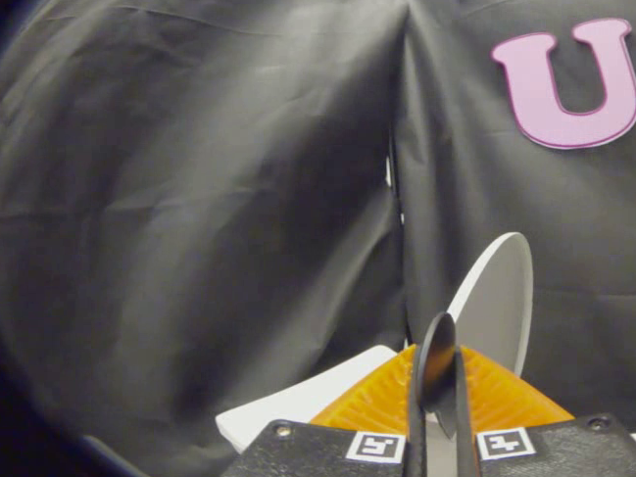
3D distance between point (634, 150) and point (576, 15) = 14.6 inches
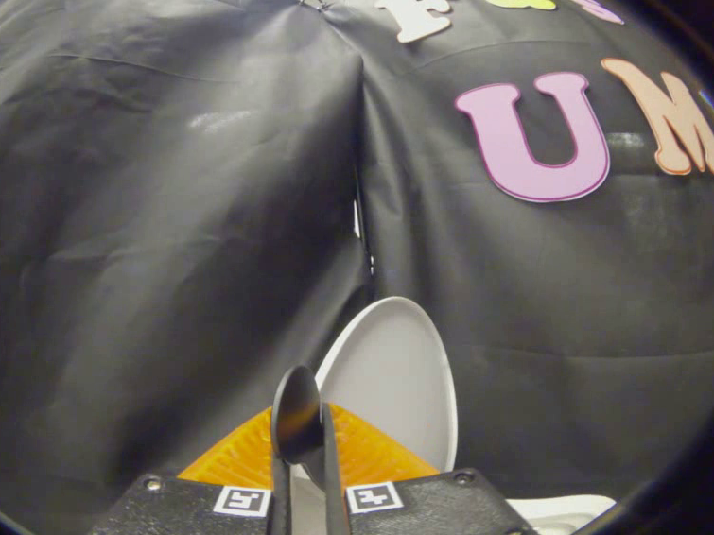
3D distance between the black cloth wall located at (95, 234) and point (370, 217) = 18.2 inches
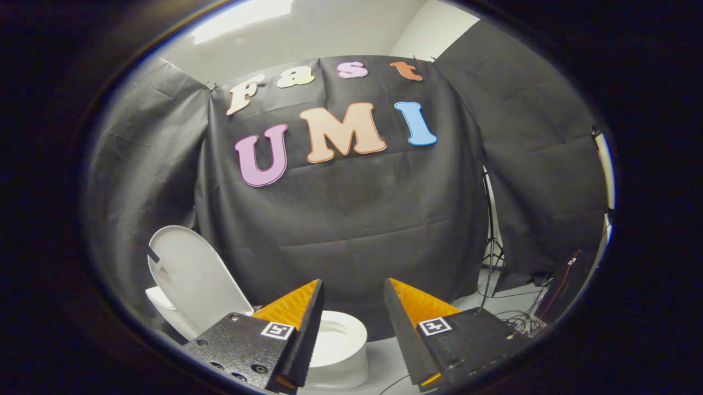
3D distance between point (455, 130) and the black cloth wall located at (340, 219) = 31.9 inches
